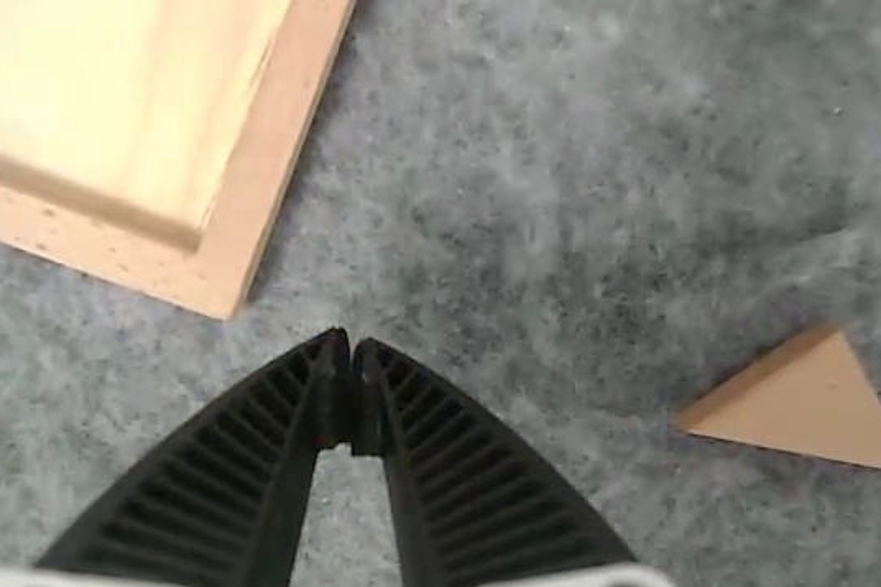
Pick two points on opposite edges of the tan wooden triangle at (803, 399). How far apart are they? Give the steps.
Physical size ~ 2.4 cm
Edges: (794, 452), (817, 326)
Size in the image = sqrt((817 - 794)**2 + (452 - 326)**2) = 128 px
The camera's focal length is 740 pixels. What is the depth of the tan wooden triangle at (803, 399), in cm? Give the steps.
Distance = focal length * physical size / size in the image = 740 * 2.4 / 128 = 13.9 cm
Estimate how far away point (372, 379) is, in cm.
11.5
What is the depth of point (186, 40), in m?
0.14
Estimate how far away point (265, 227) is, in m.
0.13
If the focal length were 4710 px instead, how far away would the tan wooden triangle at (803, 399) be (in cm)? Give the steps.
Distance = focal length * physical size / size in the image = 4710 * 2.4 / 128 = 88.3 cm
